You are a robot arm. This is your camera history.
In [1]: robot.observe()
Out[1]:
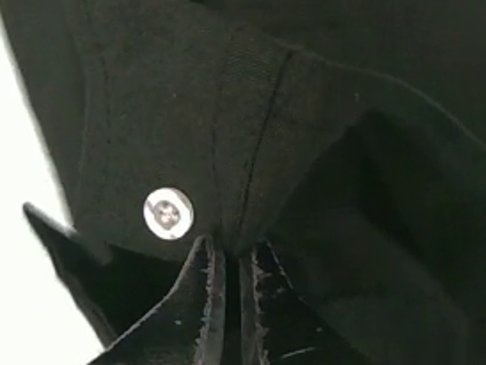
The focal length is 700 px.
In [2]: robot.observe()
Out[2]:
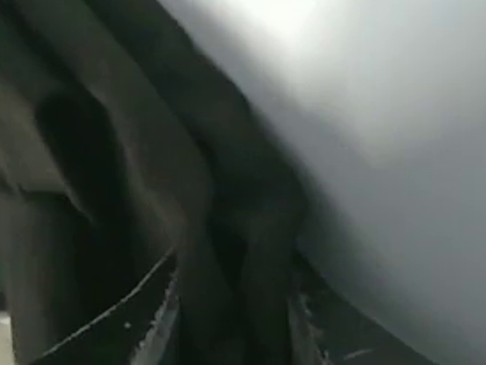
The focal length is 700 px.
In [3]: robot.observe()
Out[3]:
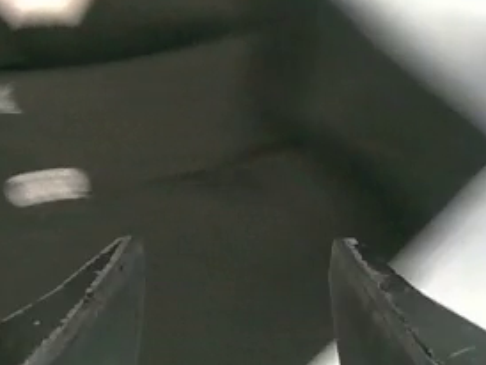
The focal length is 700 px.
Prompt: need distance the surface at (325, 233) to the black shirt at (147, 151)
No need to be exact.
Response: approx. 7 cm

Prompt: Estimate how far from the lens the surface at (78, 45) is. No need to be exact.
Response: approx. 25 cm

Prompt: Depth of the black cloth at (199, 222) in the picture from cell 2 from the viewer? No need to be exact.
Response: approx. 15 cm

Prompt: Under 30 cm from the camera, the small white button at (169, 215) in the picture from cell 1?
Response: yes

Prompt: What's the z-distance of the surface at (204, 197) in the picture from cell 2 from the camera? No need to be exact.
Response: approx. 15 cm

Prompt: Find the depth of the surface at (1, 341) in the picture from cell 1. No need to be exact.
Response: approx. 39 cm

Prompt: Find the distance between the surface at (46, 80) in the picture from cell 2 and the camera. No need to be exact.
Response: approx. 17 cm

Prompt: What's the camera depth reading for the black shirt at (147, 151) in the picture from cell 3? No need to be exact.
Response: approx. 25 cm

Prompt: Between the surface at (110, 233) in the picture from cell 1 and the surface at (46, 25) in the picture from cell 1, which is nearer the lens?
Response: the surface at (110, 233) in the picture from cell 1

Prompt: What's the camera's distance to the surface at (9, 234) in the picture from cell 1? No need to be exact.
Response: approx. 40 cm

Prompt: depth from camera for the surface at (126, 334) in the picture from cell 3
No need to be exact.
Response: approx. 13 cm

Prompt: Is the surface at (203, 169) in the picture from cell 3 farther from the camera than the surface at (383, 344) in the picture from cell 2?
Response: yes

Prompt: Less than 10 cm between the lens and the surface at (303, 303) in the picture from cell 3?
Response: no

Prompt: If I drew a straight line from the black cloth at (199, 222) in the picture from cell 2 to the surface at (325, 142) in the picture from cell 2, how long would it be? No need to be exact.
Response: approx. 3 cm

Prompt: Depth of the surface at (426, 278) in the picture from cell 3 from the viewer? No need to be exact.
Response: approx. 23 cm

